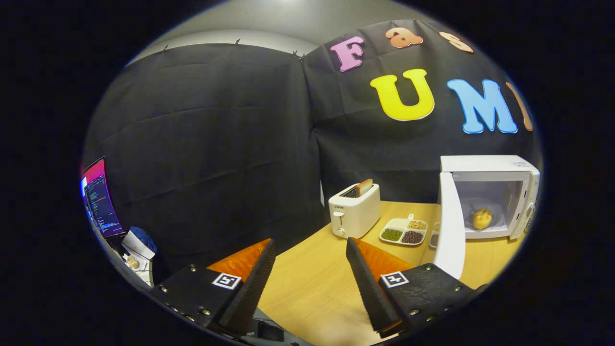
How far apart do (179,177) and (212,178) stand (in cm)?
16.1

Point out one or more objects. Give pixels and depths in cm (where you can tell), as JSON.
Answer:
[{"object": "wooden table", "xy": [312, 283], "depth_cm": 32.2}, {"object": "food", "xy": [482, 219]}]

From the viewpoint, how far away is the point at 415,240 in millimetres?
375

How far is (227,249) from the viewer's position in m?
0.620

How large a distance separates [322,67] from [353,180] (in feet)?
3.037

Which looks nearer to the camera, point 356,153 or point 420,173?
point 420,173

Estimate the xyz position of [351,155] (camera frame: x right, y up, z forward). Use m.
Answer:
(0.232, 0.155, 0.884)

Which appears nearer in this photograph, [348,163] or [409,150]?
[409,150]

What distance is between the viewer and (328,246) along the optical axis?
1.573 feet

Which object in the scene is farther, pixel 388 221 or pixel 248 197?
pixel 248 197

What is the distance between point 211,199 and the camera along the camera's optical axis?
586 millimetres

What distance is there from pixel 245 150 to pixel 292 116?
365mm

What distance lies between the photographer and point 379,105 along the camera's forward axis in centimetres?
68.0

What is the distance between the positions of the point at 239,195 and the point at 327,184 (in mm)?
592

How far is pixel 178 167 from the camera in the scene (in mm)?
482

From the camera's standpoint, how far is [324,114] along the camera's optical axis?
92.7cm

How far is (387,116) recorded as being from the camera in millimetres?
671

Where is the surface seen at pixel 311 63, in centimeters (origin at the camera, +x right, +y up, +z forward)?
(-0.6, 100.3, 87.7)
